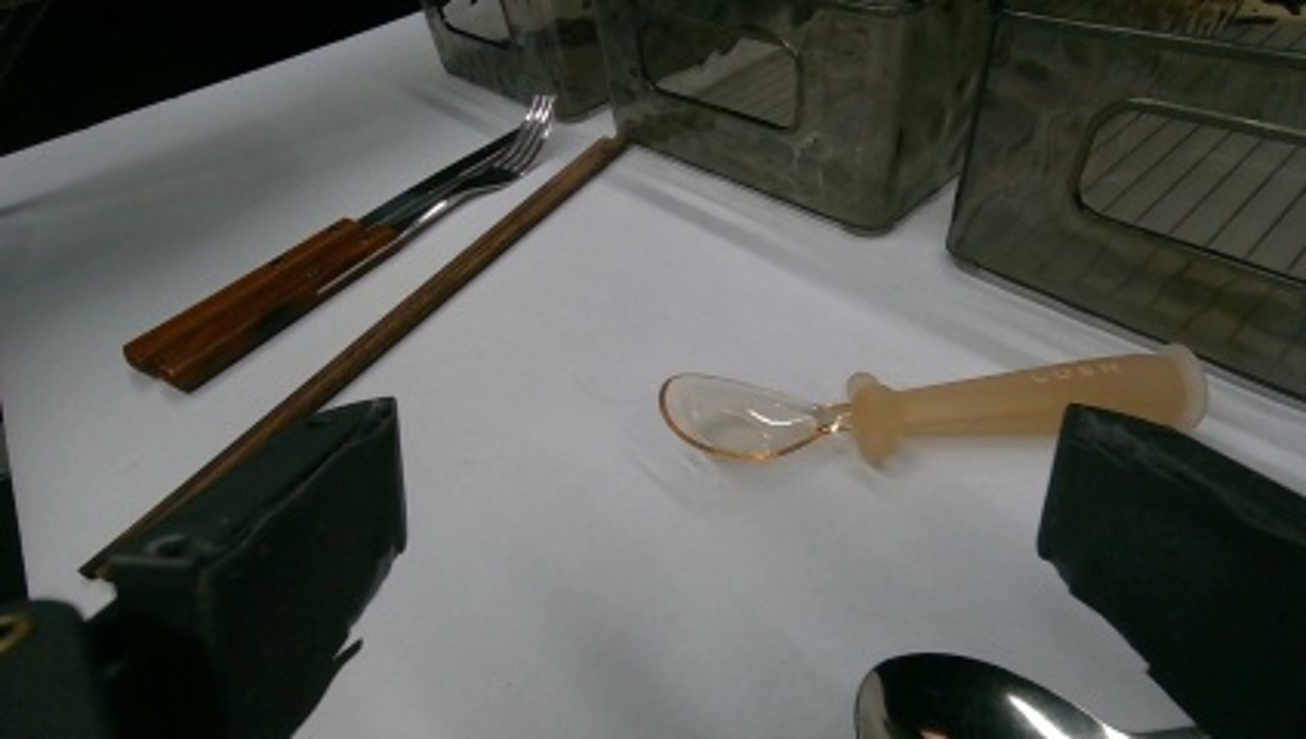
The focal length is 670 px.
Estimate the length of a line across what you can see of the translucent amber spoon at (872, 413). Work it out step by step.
Real size ≈ 12.8 cm
Edge pixels: (674, 425), (1206, 394)
Size in pixels = sqrt((1206 - 674)^2 + (425 - 394)^2) = 533 px
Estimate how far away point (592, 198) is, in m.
0.28
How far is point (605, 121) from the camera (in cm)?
33.7
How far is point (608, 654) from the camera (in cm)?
14.5
